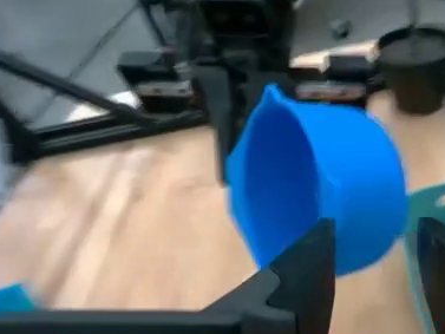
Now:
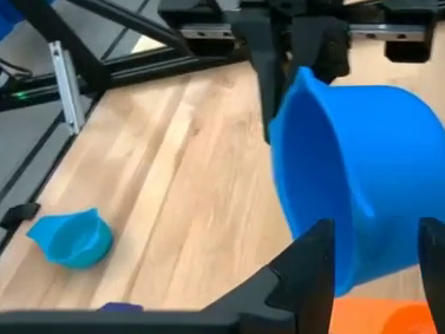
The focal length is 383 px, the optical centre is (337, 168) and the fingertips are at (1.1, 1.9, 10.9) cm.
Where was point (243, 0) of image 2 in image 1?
[198, 61]
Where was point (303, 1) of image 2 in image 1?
[256, 60]
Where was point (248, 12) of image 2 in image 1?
[204, 70]
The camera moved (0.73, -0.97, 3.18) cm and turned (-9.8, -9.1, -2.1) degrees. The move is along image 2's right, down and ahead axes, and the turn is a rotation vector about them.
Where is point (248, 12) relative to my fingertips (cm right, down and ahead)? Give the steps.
In image 1: (204, 70)
Lens distortion: small
Without the rotation = (204, 70) rotated by (9.8, 9.1, 2.1) degrees = (268, -2)
Parallax in x = 268 - 248 = 20 px
Pixels from centre = 268 - 337 = -69 px
Depth = (focal length * move right - pixels from centre * move ahead) / parallax = (383 * 0.73 - (-69) * 3.18) / 20 = (279.59 - (-219.42)) / 20 = 499.01 / 20 = 25.0 cm
Right of the camera = (x - centre x) * depth / focal length = (248 - 337) * 25.0 / 383 = -5.8 cm
Down from the camera = (y - centre y) * depth / focal length = (12 - 168) * 25.0 / 383 = -10.2 cm
Offset = (right, down, depth) - fingertips = (-5.8, -10.2, 25.0) - (1.1, 1.9, 10.9) = (-6.9, -12.1, 14.1) cm
Between the fingers? no
